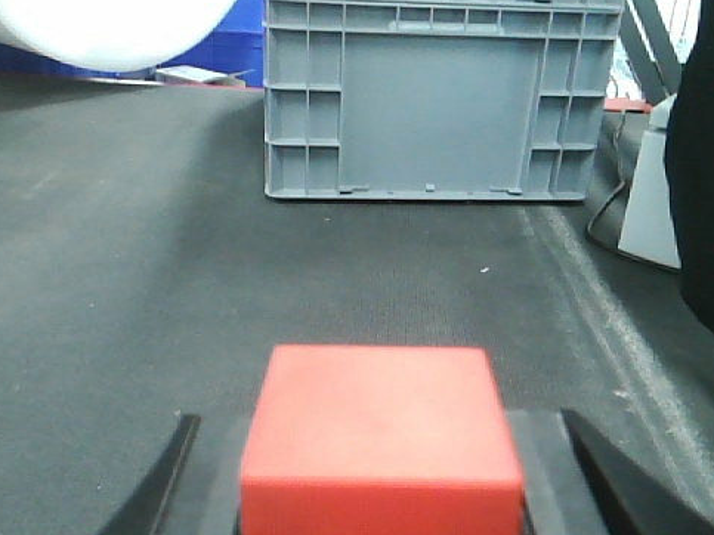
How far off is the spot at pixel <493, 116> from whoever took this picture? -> 84.6cm
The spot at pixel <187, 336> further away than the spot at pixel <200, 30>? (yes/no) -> no
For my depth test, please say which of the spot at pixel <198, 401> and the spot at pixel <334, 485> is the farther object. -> the spot at pixel <198, 401>
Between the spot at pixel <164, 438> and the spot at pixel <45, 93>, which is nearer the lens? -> the spot at pixel <164, 438>
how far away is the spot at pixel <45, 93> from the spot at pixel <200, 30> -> 29.9cm
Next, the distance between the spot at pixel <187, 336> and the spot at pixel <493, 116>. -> 45.4cm
